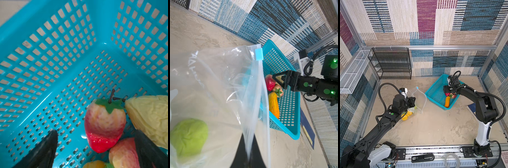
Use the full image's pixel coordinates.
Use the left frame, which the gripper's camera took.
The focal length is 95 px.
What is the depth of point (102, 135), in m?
0.12
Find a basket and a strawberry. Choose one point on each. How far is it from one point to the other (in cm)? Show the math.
Basket: at (36, 58), depth ≈ 12.5 cm
Strawberry: at (104, 125), depth ≈ 11.9 cm
Difference across the image ≈ 12.0 cm
Depth difference = 12.5 − 11.9 = 0.6 cm
Total distance = √(difference across the image² + depth difference²) = √(12.0² + 0.6²) = 12.0 cm
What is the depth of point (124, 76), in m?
0.18
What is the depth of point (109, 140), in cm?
12.4
